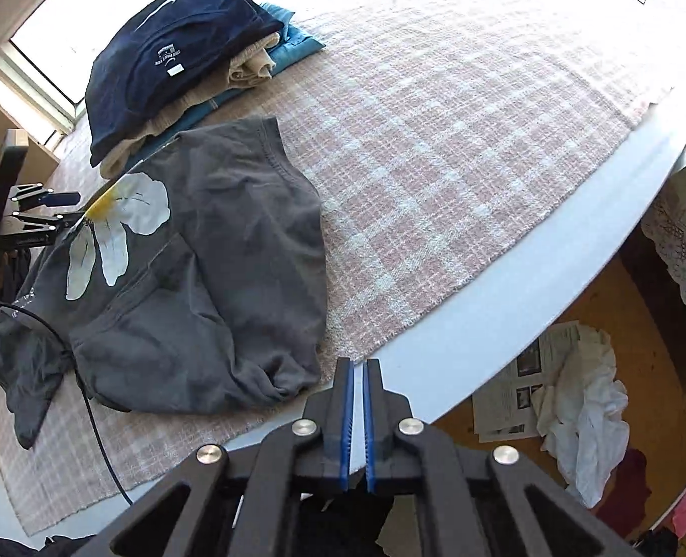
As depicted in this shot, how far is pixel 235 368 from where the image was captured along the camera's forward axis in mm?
206

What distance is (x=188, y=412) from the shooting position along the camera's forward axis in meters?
0.209

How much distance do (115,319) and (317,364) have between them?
190 millimetres

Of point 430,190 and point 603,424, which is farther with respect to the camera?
point 603,424

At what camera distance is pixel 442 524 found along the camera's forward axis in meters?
0.044

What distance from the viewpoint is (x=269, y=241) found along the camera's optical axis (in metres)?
0.219

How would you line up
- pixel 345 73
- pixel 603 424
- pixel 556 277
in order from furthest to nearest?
pixel 603 424 → pixel 345 73 → pixel 556 277

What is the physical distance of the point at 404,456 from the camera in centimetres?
7.0

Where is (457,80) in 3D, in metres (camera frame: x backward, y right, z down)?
(-0.263, 0.117, -0.211)

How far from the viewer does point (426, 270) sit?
0.220 m

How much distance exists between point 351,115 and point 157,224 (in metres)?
0.203

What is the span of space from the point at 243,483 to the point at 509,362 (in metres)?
0.196

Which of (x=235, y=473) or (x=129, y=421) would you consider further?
(x=129, y=421)

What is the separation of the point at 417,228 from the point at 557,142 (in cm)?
17.9

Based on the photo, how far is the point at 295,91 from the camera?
292 millimetres

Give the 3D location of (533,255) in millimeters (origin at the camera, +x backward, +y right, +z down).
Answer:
(-208, 148, -19)

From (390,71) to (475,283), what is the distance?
0.792 ft

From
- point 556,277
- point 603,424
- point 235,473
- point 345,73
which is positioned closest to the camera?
point 235,473

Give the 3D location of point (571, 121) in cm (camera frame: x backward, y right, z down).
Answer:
(-23.0, 23.8, -17.0)

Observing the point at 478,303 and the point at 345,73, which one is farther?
the point at 345,73

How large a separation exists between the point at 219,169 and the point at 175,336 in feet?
0.448

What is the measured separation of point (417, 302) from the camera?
0.216 meters

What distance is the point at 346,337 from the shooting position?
0.219m
